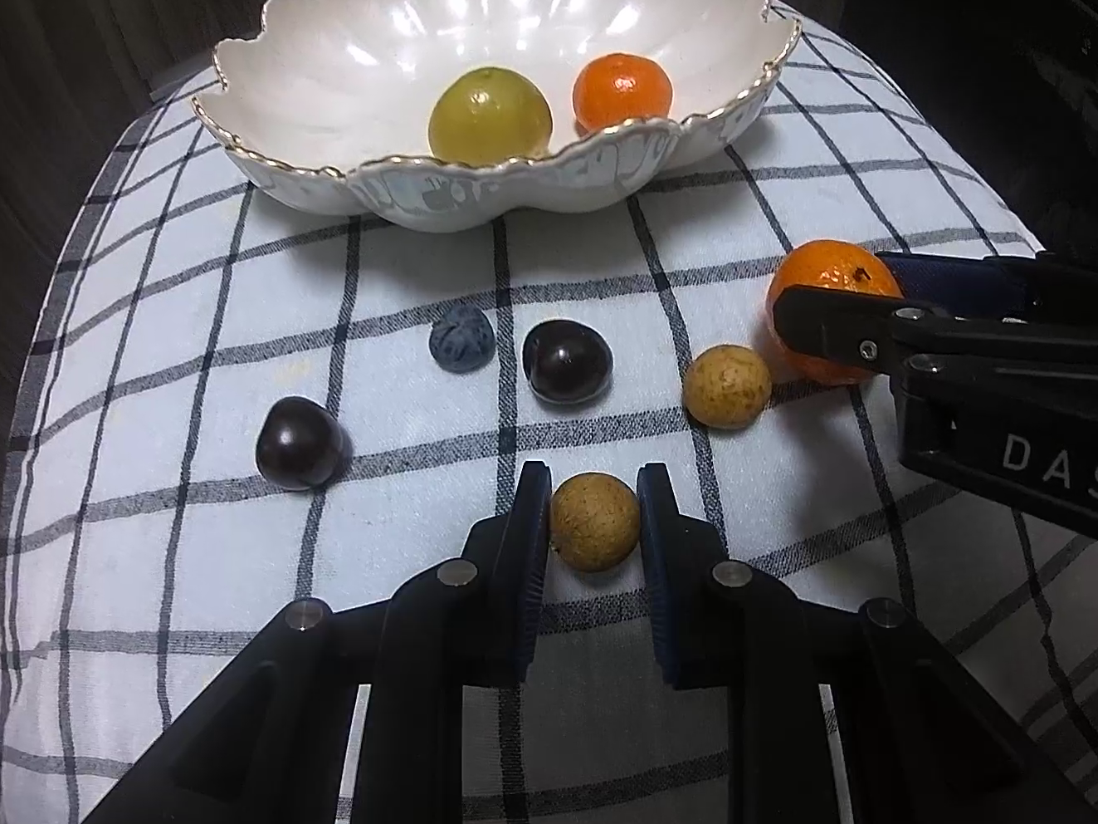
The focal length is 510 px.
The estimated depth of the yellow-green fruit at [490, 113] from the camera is 16.9 centimeters.
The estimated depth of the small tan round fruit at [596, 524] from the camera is 10.2 centimeters.
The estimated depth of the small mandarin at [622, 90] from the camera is 19.6 centimeters.
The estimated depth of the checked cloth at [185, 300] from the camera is 17.2 centimeters.
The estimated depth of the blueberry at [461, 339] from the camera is 15.9 centimeters.
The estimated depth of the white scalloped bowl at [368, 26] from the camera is 25.0 centimeters.
